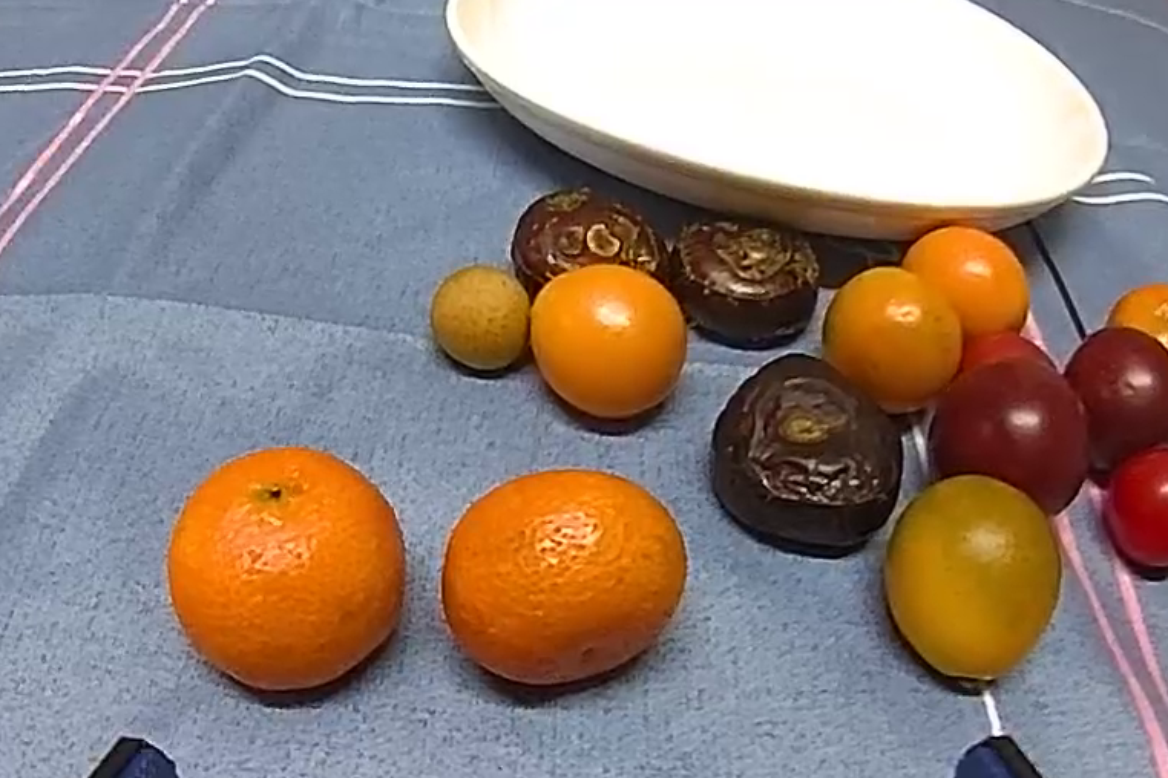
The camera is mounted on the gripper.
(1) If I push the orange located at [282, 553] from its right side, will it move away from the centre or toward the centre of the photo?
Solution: away from the centre
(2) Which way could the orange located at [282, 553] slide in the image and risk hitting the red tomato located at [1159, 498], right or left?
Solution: right
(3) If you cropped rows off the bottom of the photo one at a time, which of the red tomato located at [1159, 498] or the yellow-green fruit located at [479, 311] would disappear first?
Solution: the red tomato
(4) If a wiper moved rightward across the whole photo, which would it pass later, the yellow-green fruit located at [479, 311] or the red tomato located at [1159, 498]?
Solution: the red tomato
